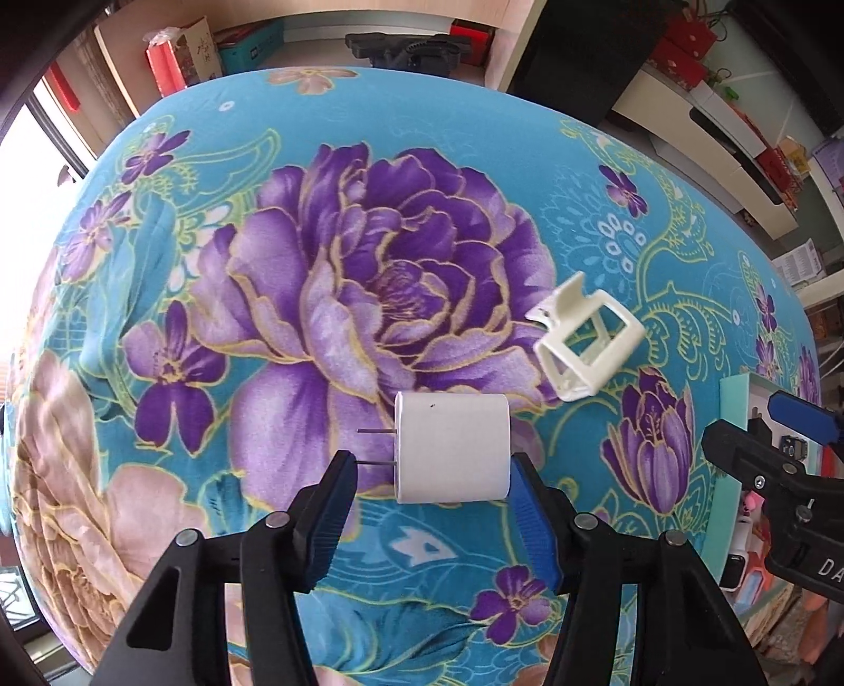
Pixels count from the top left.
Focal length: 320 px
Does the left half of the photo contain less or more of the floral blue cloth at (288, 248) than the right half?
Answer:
more
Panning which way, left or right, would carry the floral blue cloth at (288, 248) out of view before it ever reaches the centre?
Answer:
right
